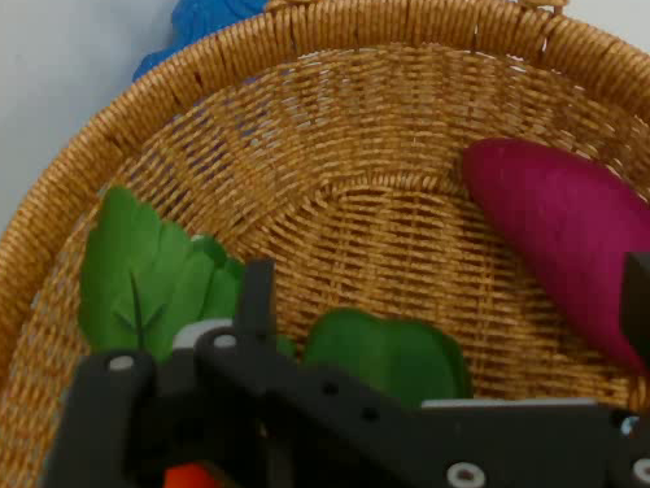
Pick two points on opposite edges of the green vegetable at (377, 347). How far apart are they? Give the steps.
True size ≈ 5.2 cm
Opposite edges: (316, 322), (471, 387)
Apparent size = sqrt((471 - 316)^2 + (387 - 322)^2) = 168 px
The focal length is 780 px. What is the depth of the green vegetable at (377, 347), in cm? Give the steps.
Depth = focal length * true size / apparent size = 780 * 5.2 / 168 = 24.1 cm
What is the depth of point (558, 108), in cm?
30.3
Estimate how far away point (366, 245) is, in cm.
32.8
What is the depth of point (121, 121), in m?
0.300
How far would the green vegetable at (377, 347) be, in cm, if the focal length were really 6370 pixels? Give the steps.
Depth = focal length * true size / apparent size = 6370 * 5.2 / 168 = 197.2 cm
